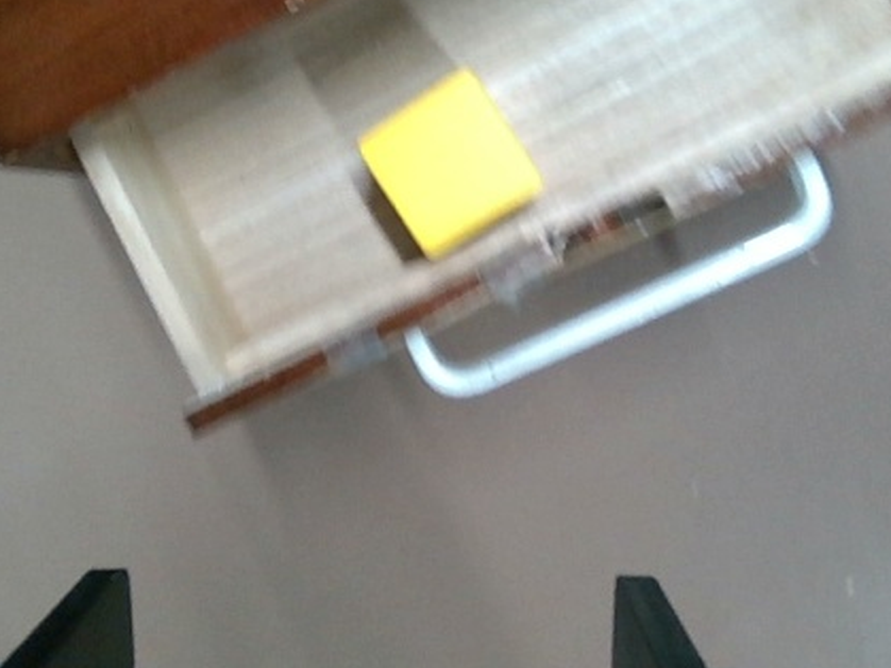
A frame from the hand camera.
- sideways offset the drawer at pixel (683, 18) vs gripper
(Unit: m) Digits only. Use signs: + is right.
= 0.110
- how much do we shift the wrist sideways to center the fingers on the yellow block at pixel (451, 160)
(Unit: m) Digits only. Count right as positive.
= 0.018
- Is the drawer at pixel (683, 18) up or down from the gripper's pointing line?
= up
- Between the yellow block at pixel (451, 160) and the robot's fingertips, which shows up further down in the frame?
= The robot's fingertips.
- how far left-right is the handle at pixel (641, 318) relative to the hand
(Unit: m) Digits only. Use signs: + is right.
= 0.128
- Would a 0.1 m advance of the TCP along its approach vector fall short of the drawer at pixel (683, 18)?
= Yes.
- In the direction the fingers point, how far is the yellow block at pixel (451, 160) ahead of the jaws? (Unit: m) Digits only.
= 0.136
